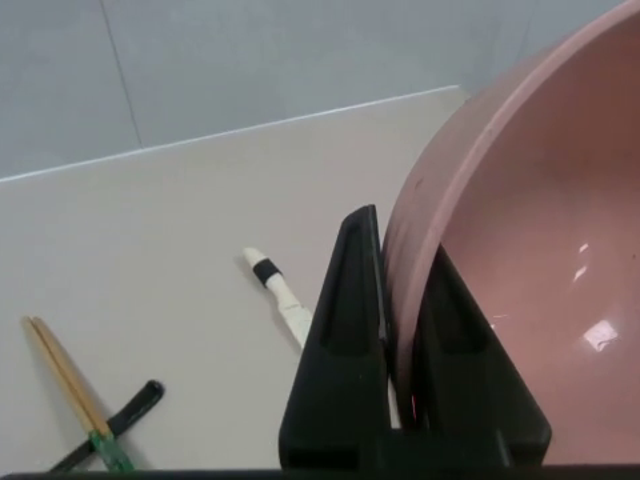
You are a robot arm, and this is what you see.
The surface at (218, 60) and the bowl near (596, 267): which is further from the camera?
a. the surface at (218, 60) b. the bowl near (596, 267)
a. the surface at (218, 60)
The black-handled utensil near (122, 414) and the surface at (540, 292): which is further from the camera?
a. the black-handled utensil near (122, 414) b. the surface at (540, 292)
a. the black-handled utensil near (122, 414)
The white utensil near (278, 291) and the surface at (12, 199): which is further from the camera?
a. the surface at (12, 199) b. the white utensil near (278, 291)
a. the surface at (12, 199)
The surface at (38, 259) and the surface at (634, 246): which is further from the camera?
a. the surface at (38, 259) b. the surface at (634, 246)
a. the surface at (38, 259)
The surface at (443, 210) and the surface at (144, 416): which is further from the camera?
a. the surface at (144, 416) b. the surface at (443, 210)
a. the surface at (144, 416)
